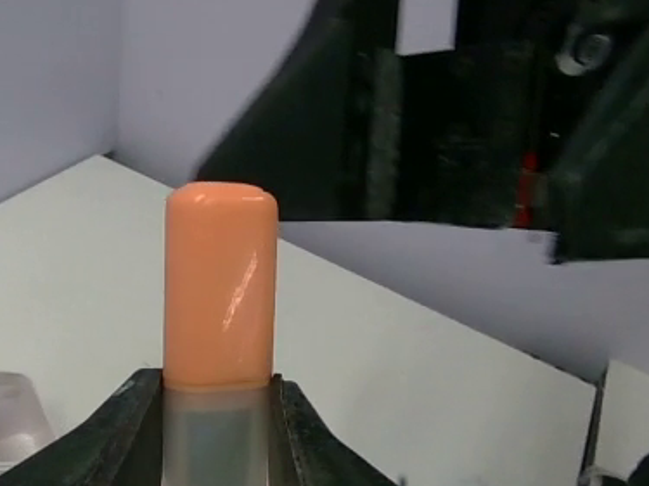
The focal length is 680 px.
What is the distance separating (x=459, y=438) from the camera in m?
0.661

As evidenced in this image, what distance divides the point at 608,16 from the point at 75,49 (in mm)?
756

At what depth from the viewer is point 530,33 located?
0.204 m

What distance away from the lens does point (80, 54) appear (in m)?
0.828

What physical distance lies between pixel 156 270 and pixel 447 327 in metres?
0.342

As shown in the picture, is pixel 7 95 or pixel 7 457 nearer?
pixel 7 457

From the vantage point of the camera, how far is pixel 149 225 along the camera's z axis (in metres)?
0.828

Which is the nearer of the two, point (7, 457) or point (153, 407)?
point (153, 407)

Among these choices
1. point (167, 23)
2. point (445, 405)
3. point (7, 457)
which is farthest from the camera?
point (167, 23)

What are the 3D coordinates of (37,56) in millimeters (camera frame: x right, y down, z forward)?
(-325, -212, 759)

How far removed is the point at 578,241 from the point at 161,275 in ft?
2.249

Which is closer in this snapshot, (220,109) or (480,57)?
(480,57)

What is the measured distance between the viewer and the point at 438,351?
76.5 centimetres

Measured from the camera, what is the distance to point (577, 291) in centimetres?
79.5

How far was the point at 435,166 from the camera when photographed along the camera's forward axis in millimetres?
209

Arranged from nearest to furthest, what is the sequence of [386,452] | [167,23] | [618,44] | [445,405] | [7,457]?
[618,44], [7,457], [386,452], [445,405], [167,23]

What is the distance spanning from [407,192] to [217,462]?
0.109m

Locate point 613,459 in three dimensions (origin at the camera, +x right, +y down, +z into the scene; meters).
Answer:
(0.281, 0.212, 0.679)

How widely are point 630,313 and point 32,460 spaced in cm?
79.0

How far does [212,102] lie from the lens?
0.884 m

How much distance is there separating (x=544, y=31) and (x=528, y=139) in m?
0.032

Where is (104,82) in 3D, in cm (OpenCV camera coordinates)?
(-29.1, -21.2, 89.4)

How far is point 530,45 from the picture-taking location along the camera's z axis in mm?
190
